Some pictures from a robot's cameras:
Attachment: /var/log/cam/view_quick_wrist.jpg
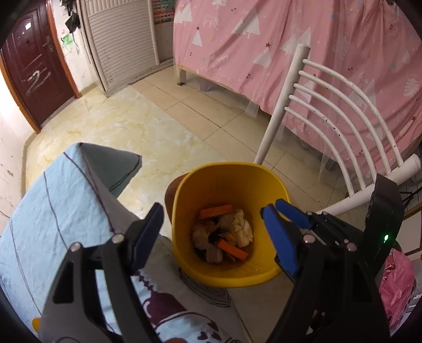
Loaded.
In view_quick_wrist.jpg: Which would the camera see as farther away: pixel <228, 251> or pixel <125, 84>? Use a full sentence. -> Comparing pixel <125, 84> and pixel <228, 251>, the more distant object is pixel <125, 84>.
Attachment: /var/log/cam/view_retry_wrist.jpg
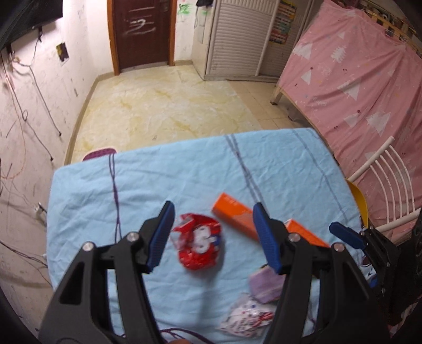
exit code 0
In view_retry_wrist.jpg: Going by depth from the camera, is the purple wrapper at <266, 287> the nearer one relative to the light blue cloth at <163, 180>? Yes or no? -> Yes.
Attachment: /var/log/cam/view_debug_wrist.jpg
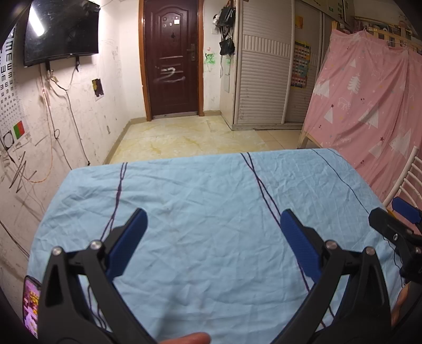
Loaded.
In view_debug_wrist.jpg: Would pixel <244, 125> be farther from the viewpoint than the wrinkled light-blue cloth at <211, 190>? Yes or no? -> Yes.
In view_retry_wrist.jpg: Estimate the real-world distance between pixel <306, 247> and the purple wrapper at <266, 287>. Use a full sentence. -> The vector from pixel <306, 247> to the purple wrapper at <266, 287> has a length of 11 centimeters.
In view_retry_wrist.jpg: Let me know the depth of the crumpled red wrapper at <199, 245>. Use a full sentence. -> The crumpled red wrapper at <199, 245> has a depth from the camera of 16 centimeters.
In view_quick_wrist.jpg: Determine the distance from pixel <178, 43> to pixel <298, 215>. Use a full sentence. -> The distance from pixel <178, 43> to pixel <298, 215> is 158 centimeters.
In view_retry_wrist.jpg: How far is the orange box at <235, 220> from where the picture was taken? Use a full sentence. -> In camera coordinates, the orange box at <235, 220> has a depth of 19 centimeters.
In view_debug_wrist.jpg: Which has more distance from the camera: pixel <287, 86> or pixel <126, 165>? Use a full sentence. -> From the camera's viewpoint, the farther of pixel <126, 165> and pixel <287, 86> is pixel <287, 86>.
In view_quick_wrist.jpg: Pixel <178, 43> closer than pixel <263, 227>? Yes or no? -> No.
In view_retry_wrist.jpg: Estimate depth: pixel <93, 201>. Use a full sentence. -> The estimated depth of pixel <93, 201> from the camera is 18 centimeters.
